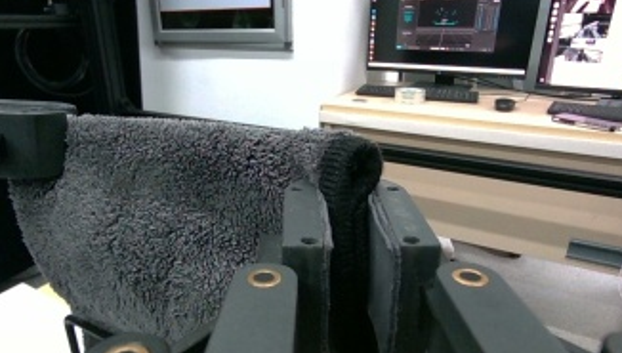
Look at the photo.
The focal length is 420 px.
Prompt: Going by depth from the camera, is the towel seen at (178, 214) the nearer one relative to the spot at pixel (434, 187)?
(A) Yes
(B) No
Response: (A)

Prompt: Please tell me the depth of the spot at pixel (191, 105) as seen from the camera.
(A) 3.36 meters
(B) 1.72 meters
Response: (B)

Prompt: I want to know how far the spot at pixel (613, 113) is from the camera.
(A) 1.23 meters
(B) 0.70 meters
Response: (A)

